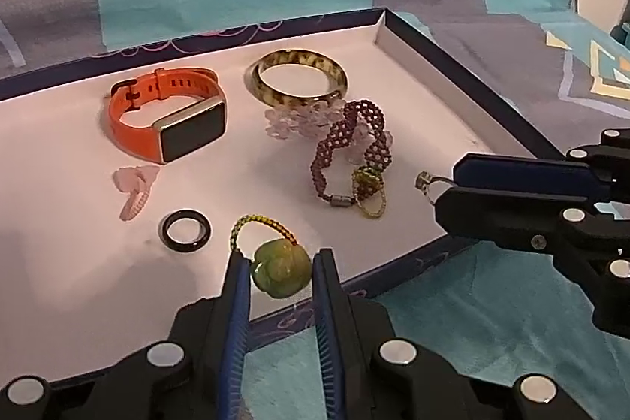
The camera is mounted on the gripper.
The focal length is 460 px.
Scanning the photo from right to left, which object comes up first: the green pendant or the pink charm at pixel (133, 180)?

The green pendant

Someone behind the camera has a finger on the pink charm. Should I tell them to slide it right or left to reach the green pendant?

Right

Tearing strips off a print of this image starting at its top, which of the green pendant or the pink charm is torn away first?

The pink charm

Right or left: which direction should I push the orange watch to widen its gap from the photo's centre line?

Left

